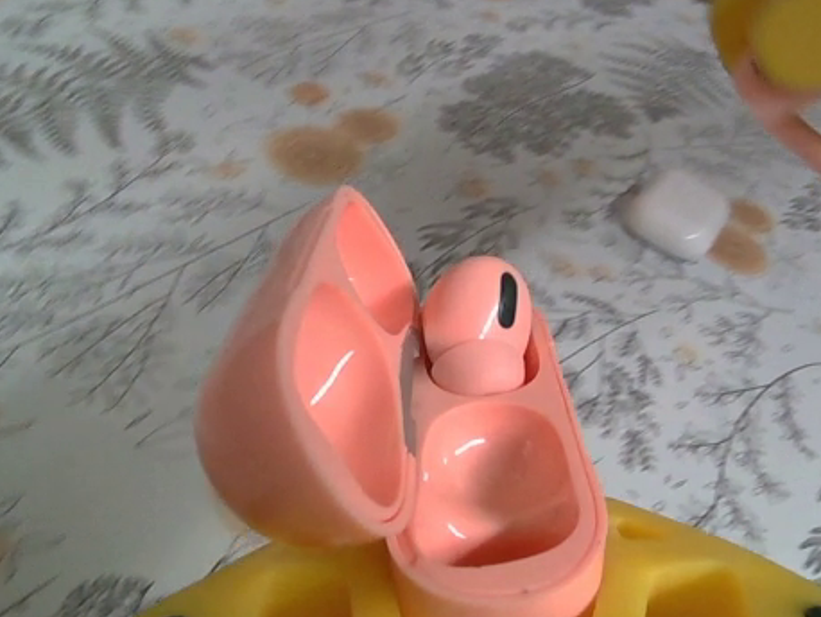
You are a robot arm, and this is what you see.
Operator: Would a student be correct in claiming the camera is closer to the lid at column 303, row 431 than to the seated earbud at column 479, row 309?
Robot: yes
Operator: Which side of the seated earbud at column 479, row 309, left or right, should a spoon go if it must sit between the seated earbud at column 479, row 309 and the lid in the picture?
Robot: left
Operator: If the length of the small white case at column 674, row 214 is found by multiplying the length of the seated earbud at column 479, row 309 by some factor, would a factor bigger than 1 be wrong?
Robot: no
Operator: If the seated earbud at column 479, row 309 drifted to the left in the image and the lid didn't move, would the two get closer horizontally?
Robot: yes
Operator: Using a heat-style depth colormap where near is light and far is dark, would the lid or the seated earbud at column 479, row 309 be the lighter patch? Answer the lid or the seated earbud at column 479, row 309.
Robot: the lid
